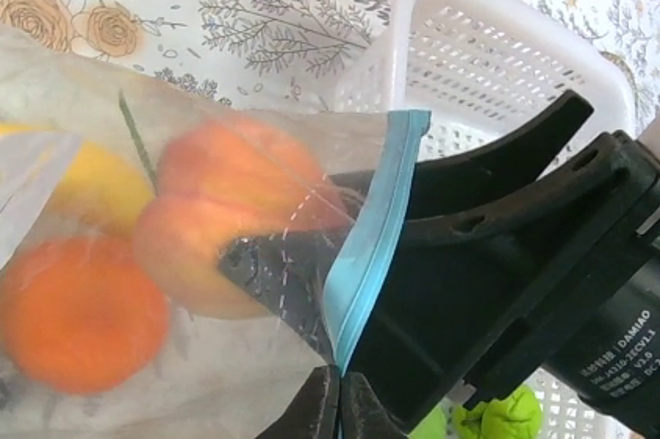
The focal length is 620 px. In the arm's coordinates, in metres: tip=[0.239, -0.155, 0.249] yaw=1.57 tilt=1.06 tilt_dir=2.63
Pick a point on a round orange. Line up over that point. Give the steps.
Round orange: pixel (80, 319)
Going straight down, the gripper lands at: (57, 339)
Error right in the picture: about -0.012 m, ignoring height (the point only appears right of the landing spot because of the viewpoint)
Error up in the picture: about 0.012 m
Picture right, in the arm's axes = (cos(yaw), sin(yaw)) = (cos(1.57), sin(1.57)) = (0.001, 1.000)
Picture up, in the arm's axes = (-sin(yaw), cos(yaw)) = (-1.000, 0.001)
Move = error right * picture right + error up * picture up = -0.012 * (0.001, 1.000) + 0.012 * (-1.000, 0.001) = (-0.012, -0.012) m
New position = tip + move = (0.239, -0.155) + (-0.012, -0.012) = (0.227, -0.167) m
Length of the move = sqrt((-0.012)^2 + (-0.012)^2) = 0.017 m
Lined up before moving (within 0.02 m)? 0.017 < 0.02, so yes
